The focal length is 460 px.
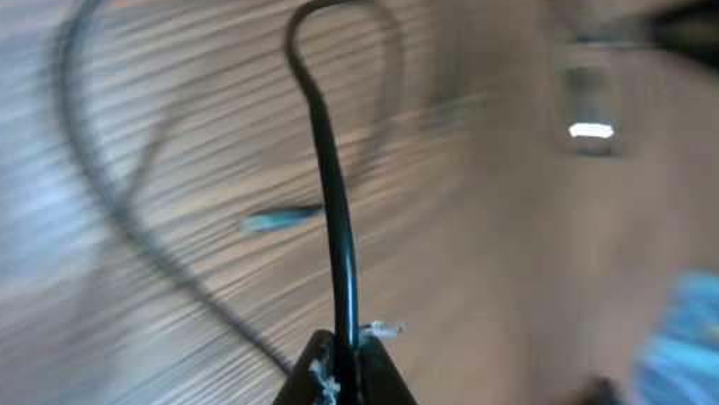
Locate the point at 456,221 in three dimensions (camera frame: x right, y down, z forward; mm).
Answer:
(79, 15, 376)

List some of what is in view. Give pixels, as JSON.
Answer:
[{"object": "black cord", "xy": [329, 193]}]

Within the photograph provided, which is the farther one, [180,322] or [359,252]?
[359,252]

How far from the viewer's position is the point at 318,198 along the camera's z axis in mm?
284

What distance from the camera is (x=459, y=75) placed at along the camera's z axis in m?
0.39

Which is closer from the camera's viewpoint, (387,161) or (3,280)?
(3,280)

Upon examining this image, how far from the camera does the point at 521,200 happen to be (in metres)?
0.45

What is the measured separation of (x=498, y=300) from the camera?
16.19 inches

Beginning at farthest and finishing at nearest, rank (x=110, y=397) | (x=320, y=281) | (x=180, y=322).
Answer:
(x=320, y=281), (x=180, y=322), (x=110, y=397)

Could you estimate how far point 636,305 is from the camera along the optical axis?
63.2cm

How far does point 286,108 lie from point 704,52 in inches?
10.02

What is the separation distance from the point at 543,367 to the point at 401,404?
452mm

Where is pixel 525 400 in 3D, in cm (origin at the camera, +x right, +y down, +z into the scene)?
(15.6, 18.5, 43.2)

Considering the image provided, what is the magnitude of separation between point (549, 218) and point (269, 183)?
33.3cm

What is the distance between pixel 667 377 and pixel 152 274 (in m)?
1.01

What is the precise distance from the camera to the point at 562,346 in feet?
1.59

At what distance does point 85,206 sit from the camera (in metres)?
0.20

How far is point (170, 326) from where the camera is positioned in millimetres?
222
